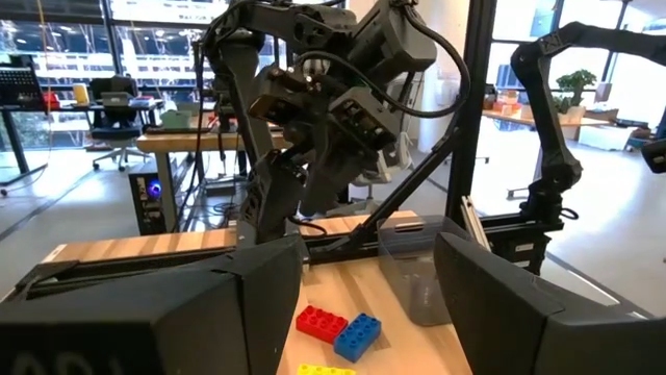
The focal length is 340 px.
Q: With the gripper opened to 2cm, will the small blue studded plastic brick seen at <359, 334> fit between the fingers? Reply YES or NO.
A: NO
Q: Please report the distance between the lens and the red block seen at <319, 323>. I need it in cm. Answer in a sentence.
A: The depth of the red block seen at <319, 323> is 44.4cm.
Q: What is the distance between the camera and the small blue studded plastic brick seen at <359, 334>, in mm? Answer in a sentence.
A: Seen from the camera, the small blue studded plastic brick seen at <359, 334> lies at a depth of 426mm.
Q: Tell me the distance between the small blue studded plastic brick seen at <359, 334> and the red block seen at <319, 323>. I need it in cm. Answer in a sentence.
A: Taking depth into account, the small blue studded plastic brick seen at <359, 334> and the red block seen at <319, 323> are 5.5cm apart.
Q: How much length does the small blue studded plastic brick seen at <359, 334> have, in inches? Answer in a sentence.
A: Based on the photo, the length of the small blue studded plastic brick seen at <359, 334> is estimated at 2.7in.
